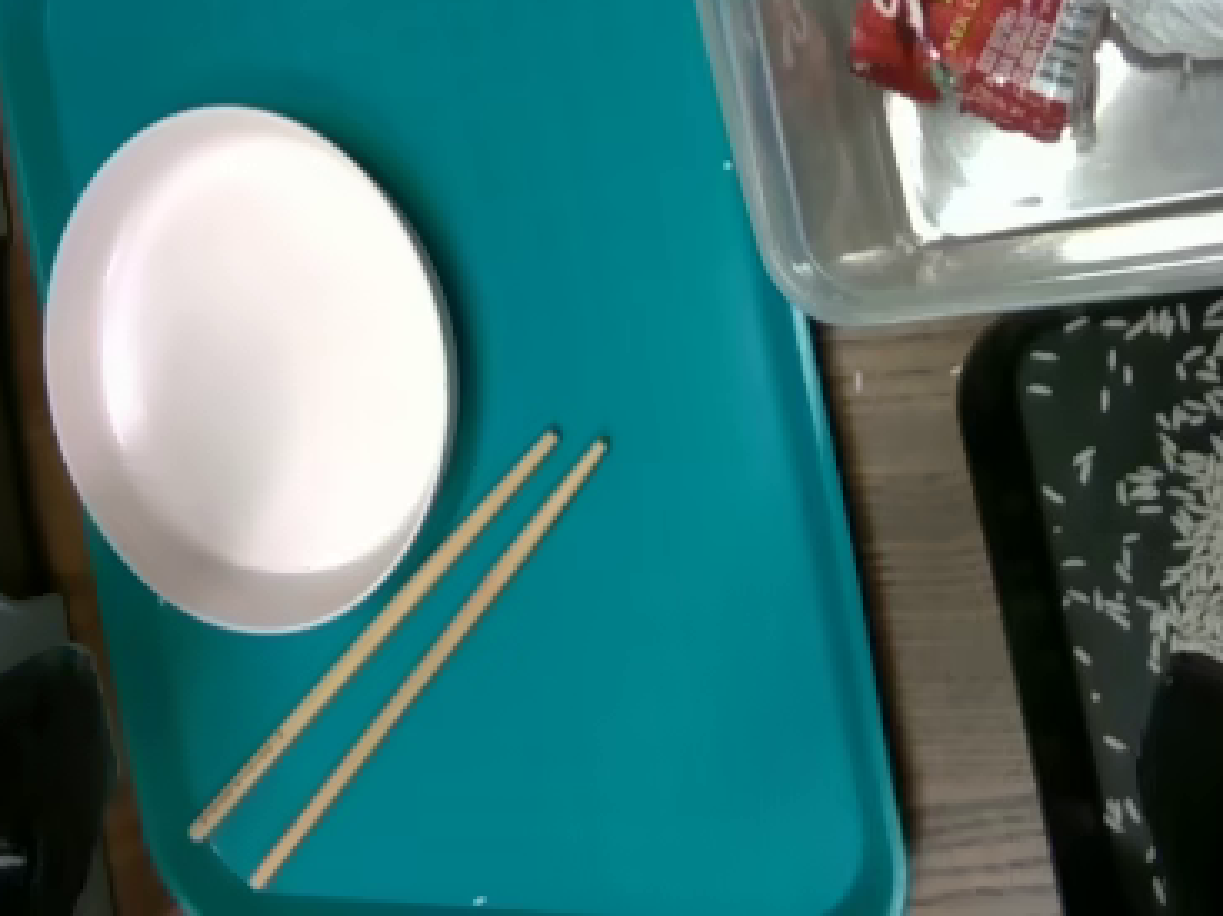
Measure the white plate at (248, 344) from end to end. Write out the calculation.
Physical span ≈ 19.0 cm
Opposite edges: (248, 111), (248, 631)
Span in the image = 631 - 111 = 520 px
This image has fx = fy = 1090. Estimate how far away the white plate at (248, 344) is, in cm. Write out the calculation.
Depth = focal length · physical span / span in the image = 1090 · 19.0 / 520 = 39.8 cm
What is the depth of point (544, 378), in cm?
35.6
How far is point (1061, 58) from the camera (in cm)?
26.7
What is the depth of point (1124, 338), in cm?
28.1
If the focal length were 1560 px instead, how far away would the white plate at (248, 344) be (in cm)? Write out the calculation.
Depth = focal length · physical span / span in the image = 1560 · 19.0 / 520 = 57.0 cm
